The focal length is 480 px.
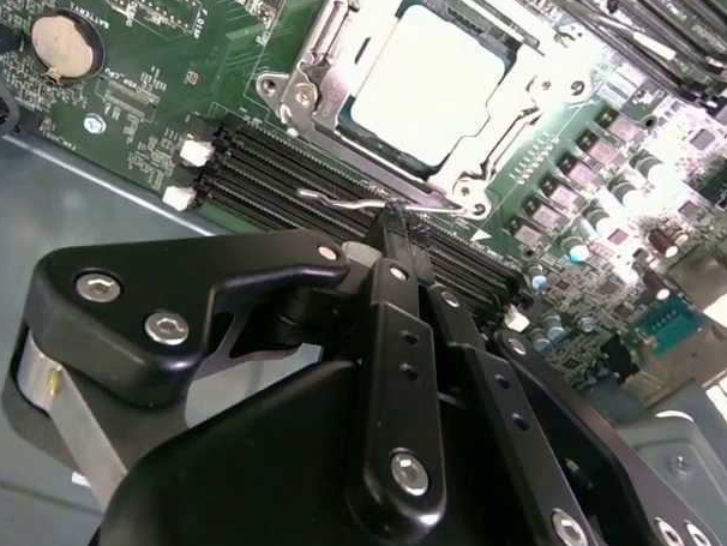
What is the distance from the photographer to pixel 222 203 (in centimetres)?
19.1

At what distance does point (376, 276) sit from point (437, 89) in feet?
0.271

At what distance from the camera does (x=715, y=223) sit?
19.6cm

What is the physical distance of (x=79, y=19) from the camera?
157 millimetres

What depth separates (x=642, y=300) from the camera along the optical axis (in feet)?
0.718

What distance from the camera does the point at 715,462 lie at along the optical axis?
179 mm

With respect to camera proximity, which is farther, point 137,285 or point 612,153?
point 612,153

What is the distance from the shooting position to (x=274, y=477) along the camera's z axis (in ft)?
0.201

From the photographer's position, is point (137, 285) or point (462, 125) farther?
point (462, 125)

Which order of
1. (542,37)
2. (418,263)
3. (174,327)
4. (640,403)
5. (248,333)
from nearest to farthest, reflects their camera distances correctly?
(174,327)
(248,333)
(418,263)
(542,37)
(640,403)

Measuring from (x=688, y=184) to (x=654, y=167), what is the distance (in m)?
0.024

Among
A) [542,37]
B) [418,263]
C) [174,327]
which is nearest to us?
[174,327]

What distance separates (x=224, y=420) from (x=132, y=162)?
0.507 feet

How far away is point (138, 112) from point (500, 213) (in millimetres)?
146

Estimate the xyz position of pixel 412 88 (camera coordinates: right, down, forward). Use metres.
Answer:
(0.016, -0.063, 0.161)

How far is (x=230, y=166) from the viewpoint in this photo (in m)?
0.184

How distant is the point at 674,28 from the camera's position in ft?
0.505

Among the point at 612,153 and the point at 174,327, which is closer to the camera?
the point at 174,327

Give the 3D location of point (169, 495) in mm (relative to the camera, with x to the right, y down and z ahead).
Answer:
(-22, 25, 53)

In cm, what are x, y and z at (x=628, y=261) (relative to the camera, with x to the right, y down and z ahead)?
(11.5, -0.5, 20.7)

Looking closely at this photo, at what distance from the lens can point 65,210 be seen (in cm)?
16.7

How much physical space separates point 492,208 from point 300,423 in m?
0.147

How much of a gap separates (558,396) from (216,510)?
0.078 meters
